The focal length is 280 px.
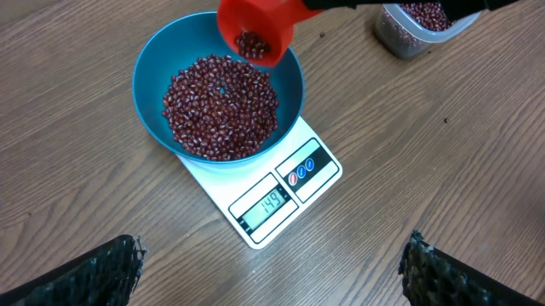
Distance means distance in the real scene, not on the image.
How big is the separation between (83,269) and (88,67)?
1.259ft

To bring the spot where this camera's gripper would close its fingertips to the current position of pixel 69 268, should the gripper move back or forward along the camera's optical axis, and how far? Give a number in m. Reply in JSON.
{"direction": "back", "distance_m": 0.028}

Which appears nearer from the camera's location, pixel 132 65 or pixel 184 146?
pixel 184 146

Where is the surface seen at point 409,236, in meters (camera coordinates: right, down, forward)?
(0.177, 0.108, 0.359)

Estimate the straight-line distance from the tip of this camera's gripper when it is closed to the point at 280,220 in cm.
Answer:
23.6

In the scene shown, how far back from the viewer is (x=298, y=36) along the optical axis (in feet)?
1.39

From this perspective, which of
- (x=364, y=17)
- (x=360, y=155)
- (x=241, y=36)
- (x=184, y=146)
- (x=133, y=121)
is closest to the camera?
(x=241, y=36)

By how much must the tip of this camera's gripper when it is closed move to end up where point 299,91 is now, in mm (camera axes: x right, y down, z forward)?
(28, -99, 194)

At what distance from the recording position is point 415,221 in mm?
366

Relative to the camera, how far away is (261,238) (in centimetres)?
31.8

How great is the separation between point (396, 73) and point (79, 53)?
1.496 ft

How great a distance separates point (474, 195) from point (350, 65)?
26.0 cm

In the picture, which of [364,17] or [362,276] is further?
[364,17]

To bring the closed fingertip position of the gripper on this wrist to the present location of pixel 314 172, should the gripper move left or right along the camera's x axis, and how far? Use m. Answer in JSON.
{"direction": "right", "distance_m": 0.052}

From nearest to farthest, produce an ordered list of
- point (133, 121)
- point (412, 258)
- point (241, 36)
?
1. point (412, 258)
2. point (241, 36)
3. point (133, 121)

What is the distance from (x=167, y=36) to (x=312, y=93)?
0.20 m

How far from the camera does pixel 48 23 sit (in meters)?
0.38

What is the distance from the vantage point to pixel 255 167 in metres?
0.33

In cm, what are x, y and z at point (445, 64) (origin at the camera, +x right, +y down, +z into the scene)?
(28.1, -14.7, 44.7)

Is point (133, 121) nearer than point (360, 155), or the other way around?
point (133, 121)

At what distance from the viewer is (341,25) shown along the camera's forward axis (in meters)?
0.44

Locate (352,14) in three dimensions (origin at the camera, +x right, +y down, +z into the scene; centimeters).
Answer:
(12.8, -22.8, 45.0)

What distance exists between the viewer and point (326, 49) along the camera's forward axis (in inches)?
16.67

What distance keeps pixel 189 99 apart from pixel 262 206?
14.9 centimetres

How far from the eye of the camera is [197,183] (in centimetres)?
34.0

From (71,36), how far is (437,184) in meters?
0.54

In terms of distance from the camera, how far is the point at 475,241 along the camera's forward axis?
37.0 cm
